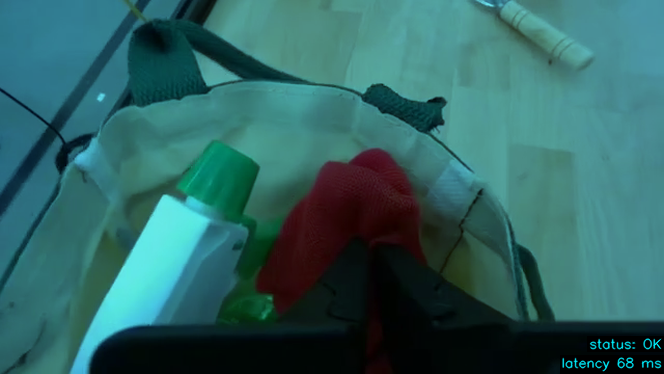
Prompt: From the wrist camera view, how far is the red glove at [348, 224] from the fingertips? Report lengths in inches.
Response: 0.6 inches in a straight line.

